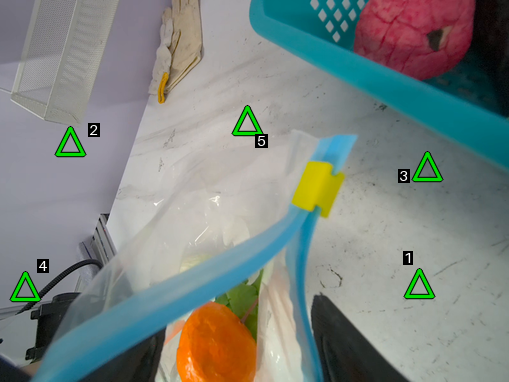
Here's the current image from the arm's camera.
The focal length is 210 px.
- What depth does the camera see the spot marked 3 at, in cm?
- Somewhere near 18.2 centimeters.
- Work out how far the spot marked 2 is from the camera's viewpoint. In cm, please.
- Somewhere near 48.4 centimeters.
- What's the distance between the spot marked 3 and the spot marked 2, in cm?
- I get 66.8 centimeters.
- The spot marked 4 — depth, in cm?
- I'd say 54.0 centimeters.
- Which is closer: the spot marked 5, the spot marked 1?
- The spot marked 1, by the look of it.
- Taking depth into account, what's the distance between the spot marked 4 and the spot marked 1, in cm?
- Estimated: 85.5 centimeters.
